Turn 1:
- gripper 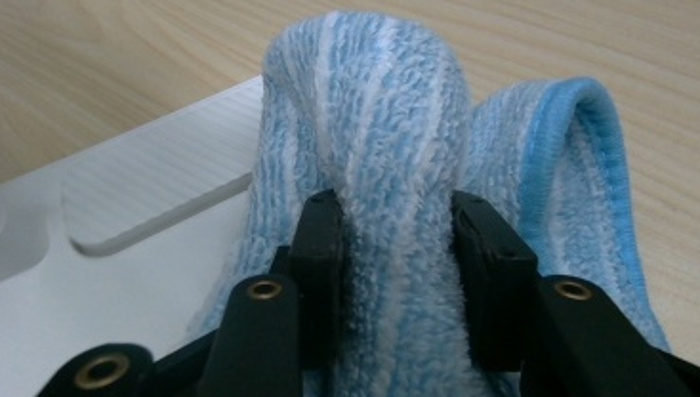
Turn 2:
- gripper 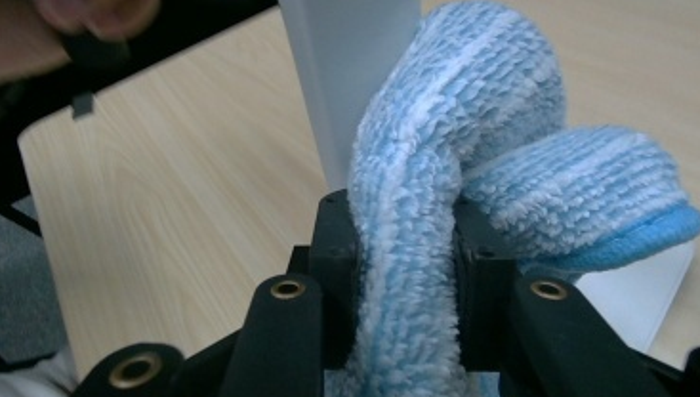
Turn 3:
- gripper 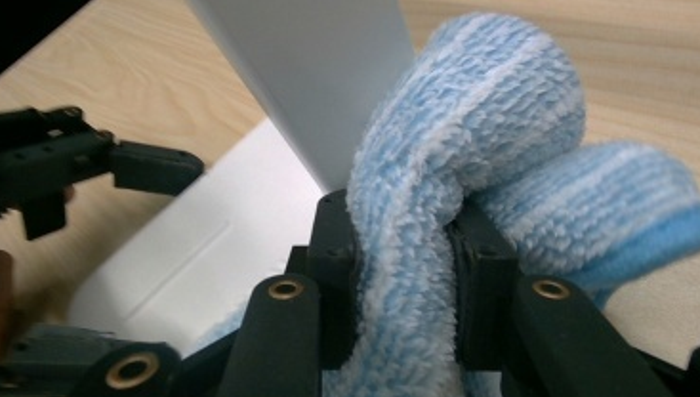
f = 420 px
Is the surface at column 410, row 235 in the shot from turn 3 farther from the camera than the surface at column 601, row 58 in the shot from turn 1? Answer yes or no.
no
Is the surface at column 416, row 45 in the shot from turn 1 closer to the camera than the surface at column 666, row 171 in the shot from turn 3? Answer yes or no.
no
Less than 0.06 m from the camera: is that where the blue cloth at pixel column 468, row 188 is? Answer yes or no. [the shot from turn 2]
no
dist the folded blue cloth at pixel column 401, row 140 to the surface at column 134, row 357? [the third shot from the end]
0.063 m
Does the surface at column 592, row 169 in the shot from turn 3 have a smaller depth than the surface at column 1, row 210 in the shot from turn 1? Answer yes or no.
yes
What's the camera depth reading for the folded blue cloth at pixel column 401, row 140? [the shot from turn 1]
0.090 m
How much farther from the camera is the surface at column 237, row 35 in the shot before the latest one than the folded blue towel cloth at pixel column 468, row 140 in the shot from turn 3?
0.408 m
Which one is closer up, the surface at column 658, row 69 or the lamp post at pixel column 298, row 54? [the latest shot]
the lamp post at pixel column 298, row 54
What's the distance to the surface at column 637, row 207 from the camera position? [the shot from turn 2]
0.088 m
